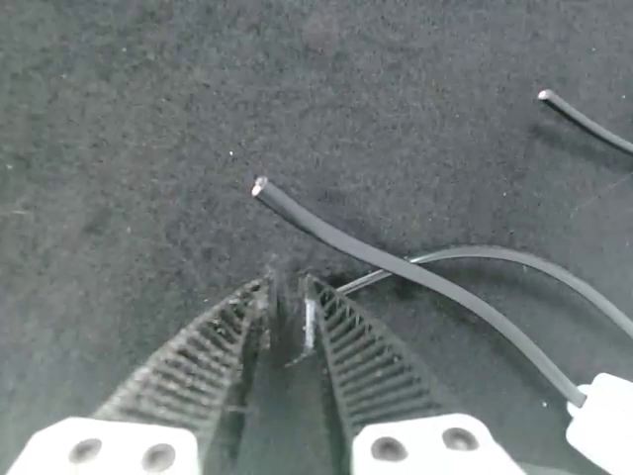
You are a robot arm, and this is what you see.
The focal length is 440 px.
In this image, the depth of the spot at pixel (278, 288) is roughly 14 cm.
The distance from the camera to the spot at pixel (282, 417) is 14 cm.
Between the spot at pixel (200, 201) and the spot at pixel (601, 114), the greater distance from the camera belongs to the spot at pixel (601, 114).
